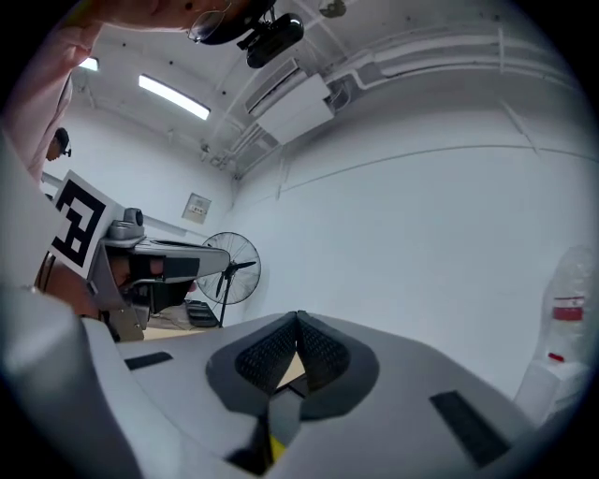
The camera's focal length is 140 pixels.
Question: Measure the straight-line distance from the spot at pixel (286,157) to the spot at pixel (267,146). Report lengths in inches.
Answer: Straight line: 20.7 in.

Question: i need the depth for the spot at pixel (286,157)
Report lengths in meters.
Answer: 1.789 m from the camera.

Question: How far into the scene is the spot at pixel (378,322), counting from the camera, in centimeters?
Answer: 64.6 cm or so.

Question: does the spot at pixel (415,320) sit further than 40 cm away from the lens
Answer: yes

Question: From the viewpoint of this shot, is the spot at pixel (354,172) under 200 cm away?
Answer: yes

